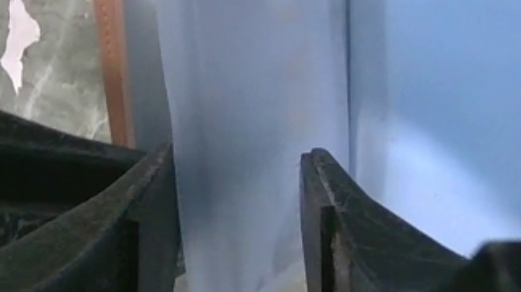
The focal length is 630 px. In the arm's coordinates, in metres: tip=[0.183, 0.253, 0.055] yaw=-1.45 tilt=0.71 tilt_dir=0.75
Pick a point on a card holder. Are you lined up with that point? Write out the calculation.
Card holder: pixel (478, 71)
Spot straight below the gripper: (264, 144)
Error right in the image ~ 0.045 m
Error up in the image ~ 0.020 m
Image right, in the arm's axes = (cos(yaw), sin(yaw)) = (cos(-1.45), sin(-1.45)) = (0.121, -0.993)
Image up, in the arm's axes = (-sin(yaw), cos(yaw)) = (0.993, 0.121)
Move = error right * image right + error up * image up = 0.045 * (0.121, -0.993) + 0.020 * (0.993, 0.121) = (0.025, -0.042) m
New position = tip + move = (0.183, 0.253) + (0.025, -0.042) = (0.208, 0.211) m
Length of the move = sqrt(0.025**2 + (-0.042)**2) = 0.049 m
Lined up (within 0.02 m)? 0.049 >= 0.02, so no
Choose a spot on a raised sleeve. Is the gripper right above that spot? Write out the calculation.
Raised sleeve: pixel (254, 87)
Spot straight below the gripper: (264, 144)
Error right in the image ~ -0.003 m
Error up in the image ~ 0.015 m
Image right, in the arm's axes = (cos(yaw), sin(yaw)) = (cos(-1.45), sin(-1.45)) = (0.121, -0.993)
Image up, in the arm's axes = (-sin(yaw), cos(yaw)) = (0.993, 0.121)
Move = error right * image right + error up * image up = -0.003 * (0.121, -0.993) + 0.015 * (0.993, 0.121) = (0.015, 0.005) m
New position = tip + move = (0.183, 0.253) + (0.015, 0.005) = (0.198, 0.258) m
Length of the move = sqrt(0.015**2 + 0.005**2) = 0.016 m
Lined up (within 0.02 m)? 0.016 < 0.02, so yes
